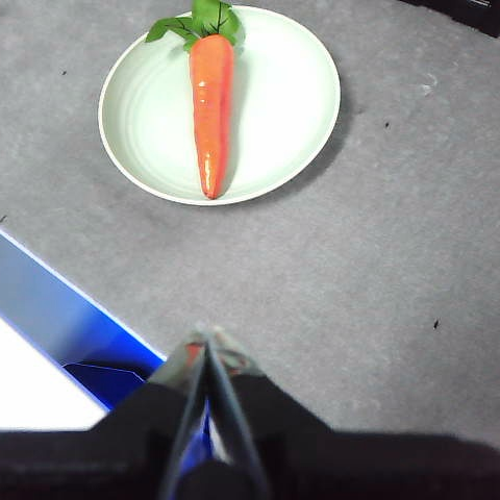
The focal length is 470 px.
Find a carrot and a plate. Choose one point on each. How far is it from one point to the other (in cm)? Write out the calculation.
Carrot: at (210, 31), depth ≈ 40.8 cm
Plate: at (286, 91), depth ≈ 40.3 cm
Difference in the image plane ≈ 8.4 cm
Depth difference = 40.8 − 40.3 = 0.5 cm
Straight-line distance = √(difference in the image plane² + depth difference²) = √(8.4² + 0.5²) = 8.4 cm
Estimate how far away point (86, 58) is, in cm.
45.4
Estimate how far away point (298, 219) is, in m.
0.363
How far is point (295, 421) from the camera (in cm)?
8.2
